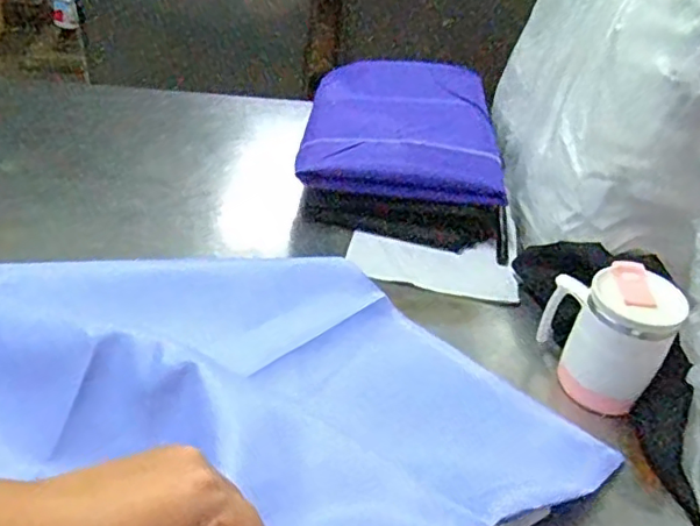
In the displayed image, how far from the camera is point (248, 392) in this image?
49.4cm

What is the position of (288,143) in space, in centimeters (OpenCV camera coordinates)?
(-10.3, -20.2, 110.9)

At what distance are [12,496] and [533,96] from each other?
819 mm

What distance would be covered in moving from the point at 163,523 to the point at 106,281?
0.44m

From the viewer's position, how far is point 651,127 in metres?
0.69

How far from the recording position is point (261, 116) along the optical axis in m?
1.11

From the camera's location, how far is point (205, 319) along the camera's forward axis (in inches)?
26.46

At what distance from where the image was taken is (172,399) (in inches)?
18.78

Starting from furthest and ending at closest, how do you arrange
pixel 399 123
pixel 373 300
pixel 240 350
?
pixel 399 123, pixel 373 300, pixel 240 350

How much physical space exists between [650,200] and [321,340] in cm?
38.8

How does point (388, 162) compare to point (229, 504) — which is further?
point (388, 162)

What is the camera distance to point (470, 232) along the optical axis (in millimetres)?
855

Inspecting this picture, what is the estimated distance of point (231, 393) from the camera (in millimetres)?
478

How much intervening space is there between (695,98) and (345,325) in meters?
0.42

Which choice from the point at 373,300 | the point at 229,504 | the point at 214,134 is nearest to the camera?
the point at 229,504

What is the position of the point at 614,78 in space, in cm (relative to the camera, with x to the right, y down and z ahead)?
(28.5, -19.9, 70.7)

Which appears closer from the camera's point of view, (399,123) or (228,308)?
(228,308)

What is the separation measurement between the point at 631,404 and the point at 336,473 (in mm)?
352

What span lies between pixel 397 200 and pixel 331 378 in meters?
0.29

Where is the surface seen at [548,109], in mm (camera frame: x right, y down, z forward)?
(244, -189, 808)

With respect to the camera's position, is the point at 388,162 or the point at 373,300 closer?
the point at 373,300

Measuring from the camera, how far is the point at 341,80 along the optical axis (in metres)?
1.03

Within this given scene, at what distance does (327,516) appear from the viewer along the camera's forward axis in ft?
1.34
